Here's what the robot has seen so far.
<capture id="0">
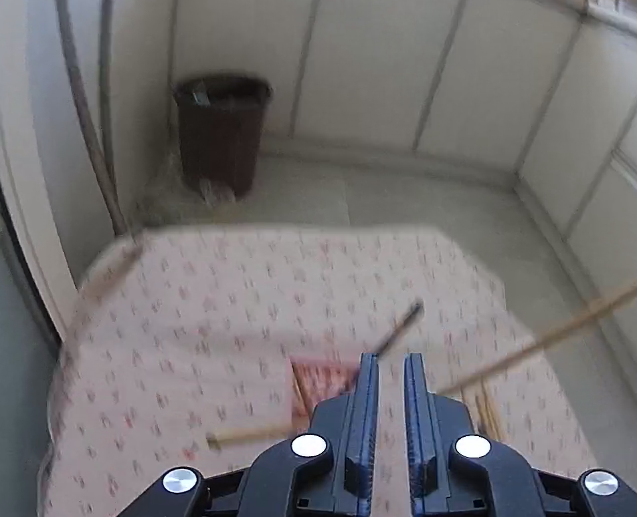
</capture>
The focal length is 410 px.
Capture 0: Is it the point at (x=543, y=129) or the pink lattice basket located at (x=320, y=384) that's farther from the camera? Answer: The point at (x=543, y=129).
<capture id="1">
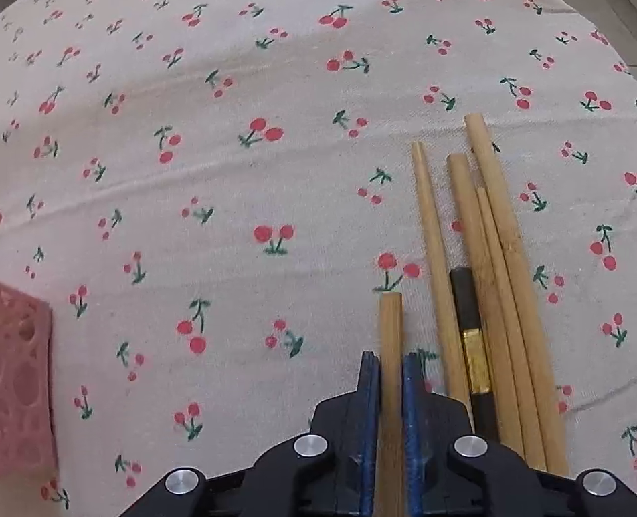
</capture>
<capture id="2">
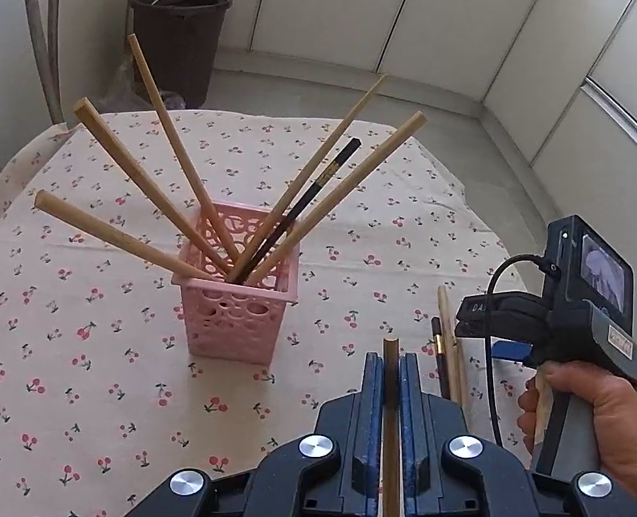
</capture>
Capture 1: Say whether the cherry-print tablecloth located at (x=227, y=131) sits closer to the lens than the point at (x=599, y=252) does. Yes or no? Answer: No.
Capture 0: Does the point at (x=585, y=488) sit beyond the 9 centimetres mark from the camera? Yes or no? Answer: No.
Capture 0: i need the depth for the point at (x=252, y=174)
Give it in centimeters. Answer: 113.2 centimetres.
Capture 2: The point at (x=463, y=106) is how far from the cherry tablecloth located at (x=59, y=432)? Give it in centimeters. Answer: 146.0 centimetres.
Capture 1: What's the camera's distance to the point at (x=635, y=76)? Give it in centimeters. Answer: 46.9 centimetres.
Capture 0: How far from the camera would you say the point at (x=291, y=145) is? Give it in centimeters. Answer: 130.2 centimetres.
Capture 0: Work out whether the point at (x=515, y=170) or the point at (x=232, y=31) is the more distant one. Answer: The point at (x=515, y=170).
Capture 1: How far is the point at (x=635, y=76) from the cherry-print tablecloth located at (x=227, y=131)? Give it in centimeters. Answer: 66.4 centimetres.
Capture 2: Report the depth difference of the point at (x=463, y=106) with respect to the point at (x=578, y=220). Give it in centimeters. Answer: 108.0 centimetres.
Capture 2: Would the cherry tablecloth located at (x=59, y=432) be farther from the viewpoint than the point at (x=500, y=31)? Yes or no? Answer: No.
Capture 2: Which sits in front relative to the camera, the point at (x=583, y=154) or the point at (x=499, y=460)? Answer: The point at (x=499, y=460).
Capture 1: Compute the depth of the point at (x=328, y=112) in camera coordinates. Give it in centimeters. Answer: 15.7 centimetres.
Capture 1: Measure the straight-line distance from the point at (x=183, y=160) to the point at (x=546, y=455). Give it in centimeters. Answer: 17.1 centimetres.
